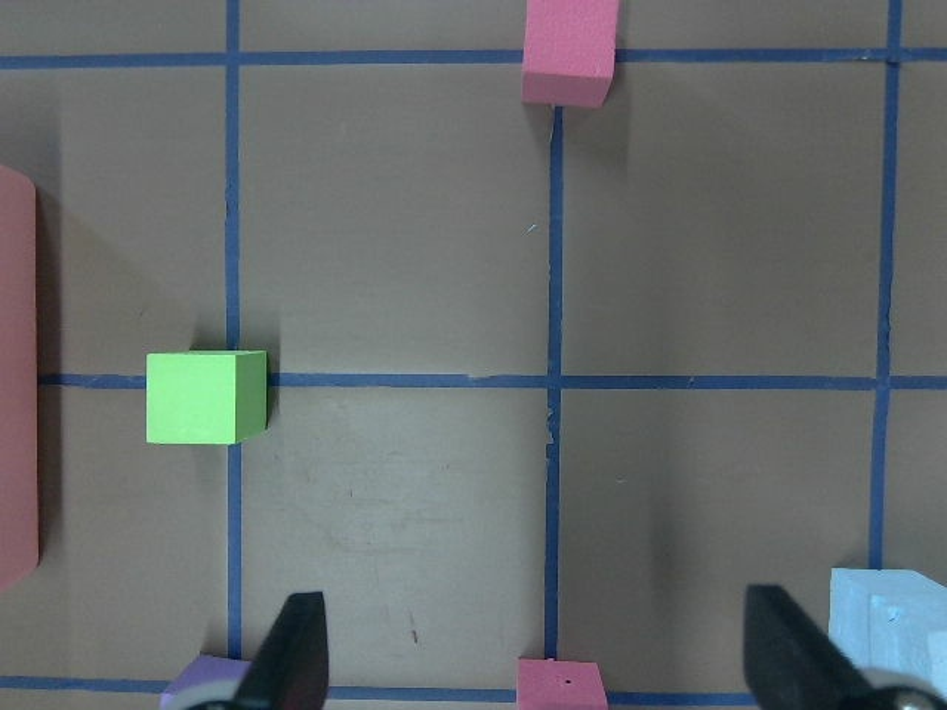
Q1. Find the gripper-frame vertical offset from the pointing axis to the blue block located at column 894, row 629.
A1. It's 14.8 cm down in the gripper's frame.

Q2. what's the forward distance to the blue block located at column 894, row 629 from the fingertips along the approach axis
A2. 26.6 cm ahead.

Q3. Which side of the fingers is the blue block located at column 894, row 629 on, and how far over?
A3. That's 25.4 cm right.

